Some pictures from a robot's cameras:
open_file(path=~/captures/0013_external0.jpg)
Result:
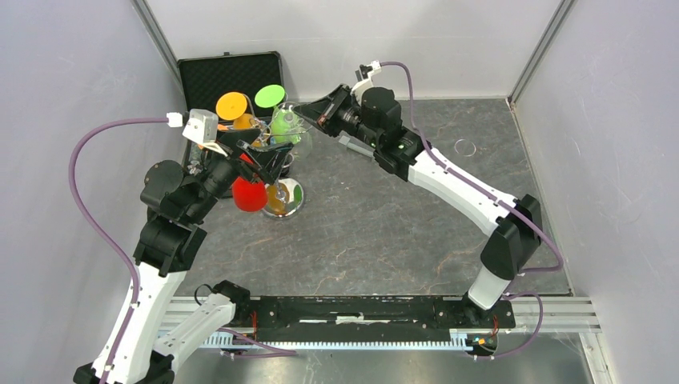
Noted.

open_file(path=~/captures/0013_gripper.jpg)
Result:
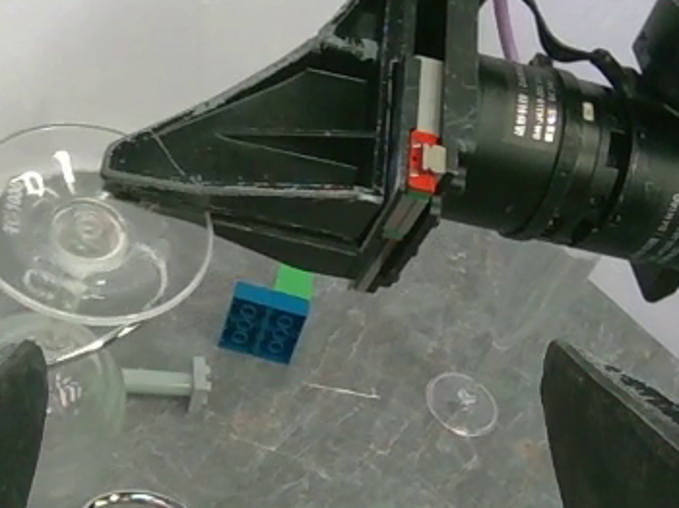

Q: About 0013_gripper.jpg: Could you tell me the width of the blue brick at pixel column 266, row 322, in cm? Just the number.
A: 6.2
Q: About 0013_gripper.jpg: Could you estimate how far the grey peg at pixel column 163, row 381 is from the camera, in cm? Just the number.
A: 65.2
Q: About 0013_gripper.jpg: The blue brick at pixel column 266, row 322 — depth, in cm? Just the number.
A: 69.9
